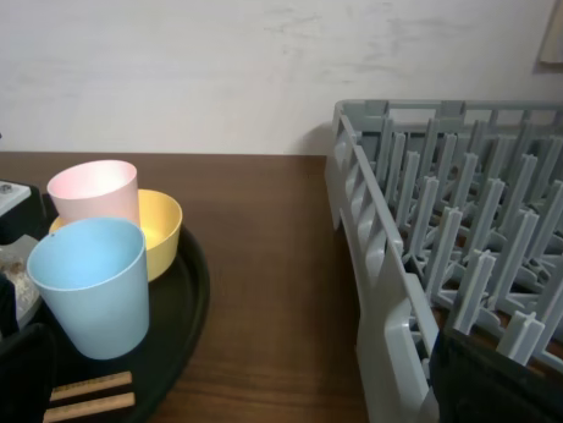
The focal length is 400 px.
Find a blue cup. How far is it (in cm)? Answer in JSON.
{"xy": [88, 258], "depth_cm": 30.3}
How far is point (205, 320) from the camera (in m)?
0.328
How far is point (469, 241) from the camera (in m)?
0.365
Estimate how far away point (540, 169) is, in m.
0.448
